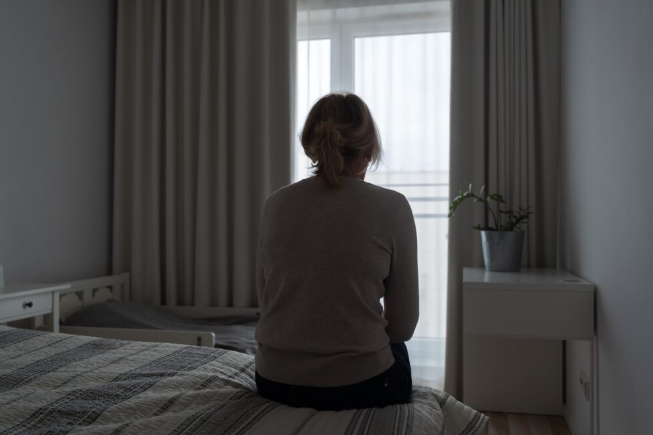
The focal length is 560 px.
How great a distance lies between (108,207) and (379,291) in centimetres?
286

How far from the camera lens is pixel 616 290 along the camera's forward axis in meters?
1.91

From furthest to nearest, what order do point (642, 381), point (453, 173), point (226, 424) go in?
point (453, 173) → point (642, 381) → point (226, 424)

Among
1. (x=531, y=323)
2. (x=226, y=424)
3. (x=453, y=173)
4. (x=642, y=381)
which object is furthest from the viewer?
(x=453, y=173)

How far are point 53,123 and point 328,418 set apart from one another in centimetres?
268

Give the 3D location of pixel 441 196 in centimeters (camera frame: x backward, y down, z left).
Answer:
(-324, -12, -67)

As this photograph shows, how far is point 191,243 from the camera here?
3525 mm

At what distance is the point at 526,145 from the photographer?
10.0 feet

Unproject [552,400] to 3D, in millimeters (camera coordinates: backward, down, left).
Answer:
(-2807, 917, -1136)

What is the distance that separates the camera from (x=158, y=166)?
11.6 ft

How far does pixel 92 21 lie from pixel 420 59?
6.73 ft

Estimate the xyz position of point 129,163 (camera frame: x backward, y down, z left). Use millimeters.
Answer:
(-3636, -352, 1285)

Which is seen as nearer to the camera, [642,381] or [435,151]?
[642,381]

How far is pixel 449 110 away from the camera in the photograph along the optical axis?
10.4 ft

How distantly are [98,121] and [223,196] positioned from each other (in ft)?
3.12

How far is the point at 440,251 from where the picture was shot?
10.6ft

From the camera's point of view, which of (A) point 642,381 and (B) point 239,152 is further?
(B) point 239,152

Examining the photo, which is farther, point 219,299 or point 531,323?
point 219,299

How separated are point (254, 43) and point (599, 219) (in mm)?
2271

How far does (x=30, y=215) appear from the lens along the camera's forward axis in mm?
2981

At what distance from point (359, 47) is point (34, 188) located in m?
2.01

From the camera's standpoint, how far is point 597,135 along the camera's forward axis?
2207 mm

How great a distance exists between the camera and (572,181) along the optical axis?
272 centimetres
